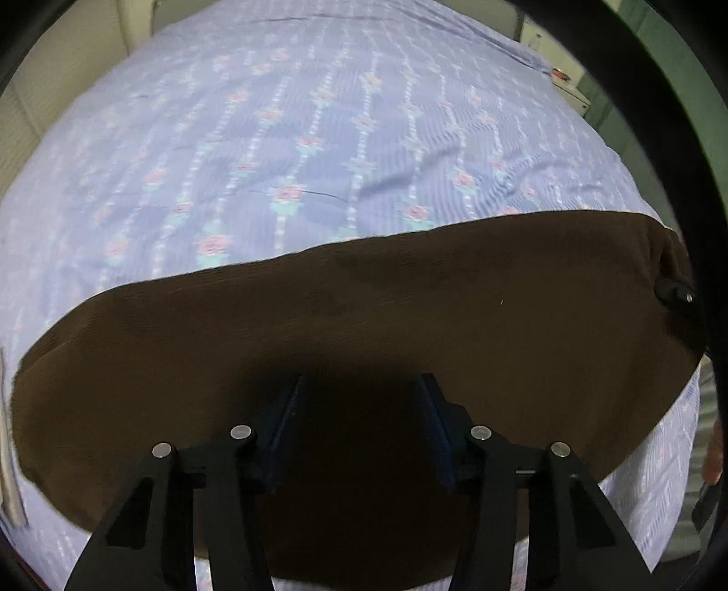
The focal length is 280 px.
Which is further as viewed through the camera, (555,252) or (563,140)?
(563,140)

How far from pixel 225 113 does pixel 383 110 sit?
0.638 feet

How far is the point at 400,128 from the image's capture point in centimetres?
26.3

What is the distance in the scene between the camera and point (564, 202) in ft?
0.87

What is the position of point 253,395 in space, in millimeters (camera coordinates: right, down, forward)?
(-58, 45, 140)

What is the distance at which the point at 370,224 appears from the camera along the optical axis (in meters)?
0.22

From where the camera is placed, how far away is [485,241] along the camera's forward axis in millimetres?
191

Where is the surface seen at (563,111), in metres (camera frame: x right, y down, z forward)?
(0.501, -0.493, 0.427)

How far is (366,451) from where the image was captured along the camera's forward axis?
0.439 feet

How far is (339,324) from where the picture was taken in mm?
161

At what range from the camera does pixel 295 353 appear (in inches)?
5.96

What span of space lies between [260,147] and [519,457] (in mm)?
302

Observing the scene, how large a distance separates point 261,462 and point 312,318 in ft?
0.34

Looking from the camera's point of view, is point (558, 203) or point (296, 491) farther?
point (558, 203)

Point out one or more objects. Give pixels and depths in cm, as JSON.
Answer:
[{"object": "blue flowered bedsheet", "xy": [318, 136], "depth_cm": 24.6}]

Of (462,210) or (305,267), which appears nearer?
(305,267)

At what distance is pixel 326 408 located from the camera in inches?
5.58

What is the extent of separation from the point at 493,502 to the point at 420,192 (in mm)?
243
